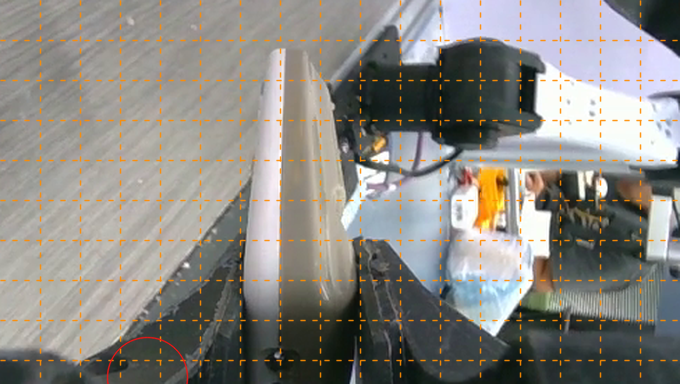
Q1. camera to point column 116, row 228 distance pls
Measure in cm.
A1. 28.6

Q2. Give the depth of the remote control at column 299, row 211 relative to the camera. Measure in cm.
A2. 11.5

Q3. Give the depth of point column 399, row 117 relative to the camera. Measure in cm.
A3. 53.3

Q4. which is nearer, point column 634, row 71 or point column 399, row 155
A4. point column 399, row 155

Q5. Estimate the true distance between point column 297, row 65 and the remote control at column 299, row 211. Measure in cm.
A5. 8.4

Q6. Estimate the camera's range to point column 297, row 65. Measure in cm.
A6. 18.7

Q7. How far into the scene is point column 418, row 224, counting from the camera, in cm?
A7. 76.5

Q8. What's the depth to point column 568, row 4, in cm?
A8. 74.6

